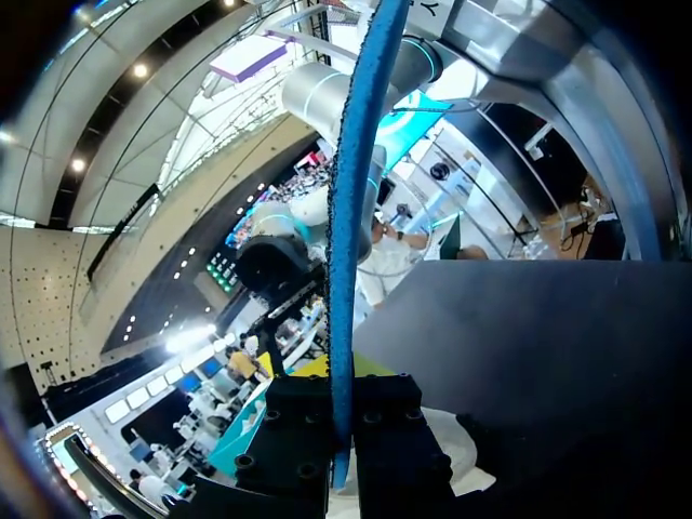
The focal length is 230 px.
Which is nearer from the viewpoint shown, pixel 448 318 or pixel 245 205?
pixel 448 318

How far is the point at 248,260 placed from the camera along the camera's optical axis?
25.7 cm

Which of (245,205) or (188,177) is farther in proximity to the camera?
(245,205)

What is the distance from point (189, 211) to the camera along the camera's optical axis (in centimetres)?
474.1

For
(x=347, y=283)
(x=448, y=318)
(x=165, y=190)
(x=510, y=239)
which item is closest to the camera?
(x=347, y=283)

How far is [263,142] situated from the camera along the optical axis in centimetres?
504.7

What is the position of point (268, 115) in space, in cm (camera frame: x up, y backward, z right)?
(375.7, -462.6, -188.4)

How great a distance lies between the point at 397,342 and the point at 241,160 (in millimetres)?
5930

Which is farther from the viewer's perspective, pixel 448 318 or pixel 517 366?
pixel 448 318

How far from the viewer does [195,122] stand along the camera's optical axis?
363.8 centimetres

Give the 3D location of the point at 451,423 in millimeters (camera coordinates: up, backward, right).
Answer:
(-131, -140, 89)

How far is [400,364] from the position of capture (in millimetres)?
458

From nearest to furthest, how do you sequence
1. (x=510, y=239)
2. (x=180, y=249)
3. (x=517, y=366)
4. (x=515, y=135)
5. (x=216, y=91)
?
(x=517, y=366) < (x=515, y=135) < (x=510, y=239) < (x=216, y=91) < (x=180, y=249)

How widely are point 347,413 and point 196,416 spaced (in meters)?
6.114

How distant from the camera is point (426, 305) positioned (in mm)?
595

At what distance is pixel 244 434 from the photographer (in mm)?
383

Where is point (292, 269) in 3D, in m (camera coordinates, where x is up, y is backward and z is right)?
(-0.006, -0.287, -0.065)

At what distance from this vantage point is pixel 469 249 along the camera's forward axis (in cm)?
118.0

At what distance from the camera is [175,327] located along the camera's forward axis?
5470 mm

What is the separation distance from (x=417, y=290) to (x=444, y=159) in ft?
10.567

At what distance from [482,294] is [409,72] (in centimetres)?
45.1

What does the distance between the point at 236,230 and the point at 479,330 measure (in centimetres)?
683.4

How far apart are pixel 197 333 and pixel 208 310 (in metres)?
0.803
